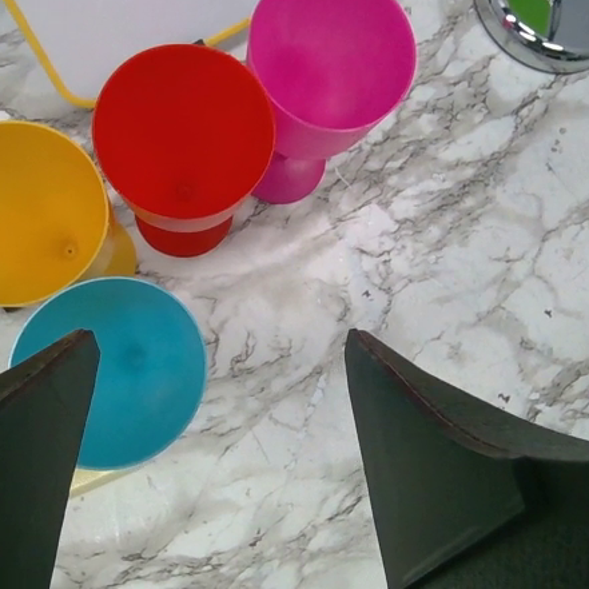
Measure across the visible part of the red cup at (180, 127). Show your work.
True size ~ 8.4 cm
Endpoints: (135, 55), (233, 211)
Size in the image = sqrt((233 - 135)**2 + (211 - 55)**2) = 184 px
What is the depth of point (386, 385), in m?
0.108
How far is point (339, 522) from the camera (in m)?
0.388
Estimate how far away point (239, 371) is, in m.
0.393
